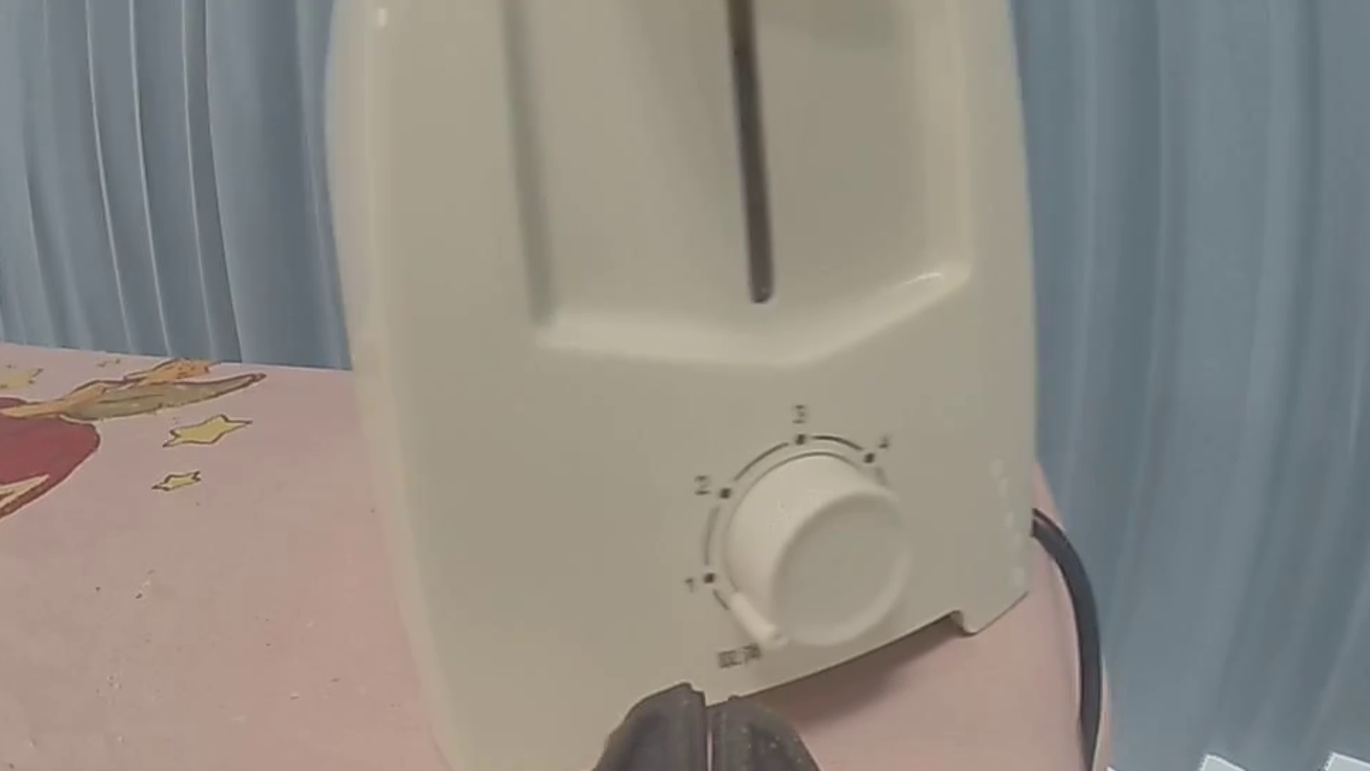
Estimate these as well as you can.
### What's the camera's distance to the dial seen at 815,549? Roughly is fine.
Somewhere near 4 inches.

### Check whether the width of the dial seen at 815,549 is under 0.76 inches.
nope

